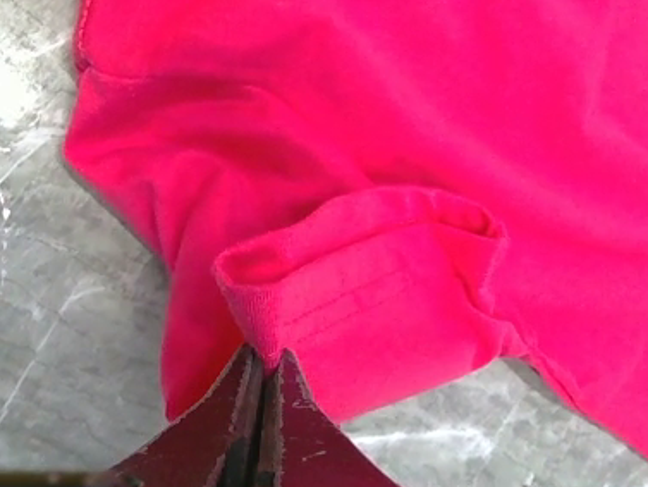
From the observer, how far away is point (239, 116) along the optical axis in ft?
0.691

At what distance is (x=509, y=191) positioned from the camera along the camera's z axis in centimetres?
26.5

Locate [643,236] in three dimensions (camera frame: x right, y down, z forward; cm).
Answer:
(14.4, -0.3, 30.8)

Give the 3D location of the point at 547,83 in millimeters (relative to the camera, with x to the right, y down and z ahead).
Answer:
(86, -62, 268)

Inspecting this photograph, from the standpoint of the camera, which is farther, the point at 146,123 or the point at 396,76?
the point at 396,76

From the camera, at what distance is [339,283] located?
0.702 ft

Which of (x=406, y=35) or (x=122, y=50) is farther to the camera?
(x=406, y=35)

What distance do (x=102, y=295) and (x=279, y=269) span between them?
0.057 meters

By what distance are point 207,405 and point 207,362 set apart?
94mm

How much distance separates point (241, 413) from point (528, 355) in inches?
8.77

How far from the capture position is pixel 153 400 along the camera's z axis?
0.718ft

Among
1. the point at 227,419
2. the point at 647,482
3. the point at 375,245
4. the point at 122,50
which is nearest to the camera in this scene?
the point at 227,419

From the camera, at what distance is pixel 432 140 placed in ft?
0.786

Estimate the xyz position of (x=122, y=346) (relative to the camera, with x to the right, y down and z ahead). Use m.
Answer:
(-0.064, 0.033, 0.212)

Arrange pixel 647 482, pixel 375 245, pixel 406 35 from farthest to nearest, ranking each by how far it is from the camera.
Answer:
pixel 647 482 → pixel 406 35 → pixel 375 245

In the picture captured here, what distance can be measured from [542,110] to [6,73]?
0.194 m

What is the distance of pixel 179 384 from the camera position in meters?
0.207

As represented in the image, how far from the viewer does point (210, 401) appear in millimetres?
106

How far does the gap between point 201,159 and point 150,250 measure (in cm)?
3.3

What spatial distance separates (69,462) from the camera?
0.679 ft

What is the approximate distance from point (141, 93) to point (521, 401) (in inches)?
8.47

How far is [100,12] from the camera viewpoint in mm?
191
